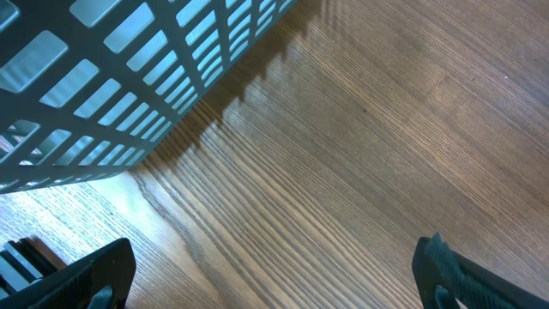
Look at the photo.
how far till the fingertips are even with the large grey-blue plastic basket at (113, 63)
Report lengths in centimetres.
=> 6.9 cm
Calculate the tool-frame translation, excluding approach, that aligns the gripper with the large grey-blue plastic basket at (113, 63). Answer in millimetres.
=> left: 78 mm, up: 54 mm
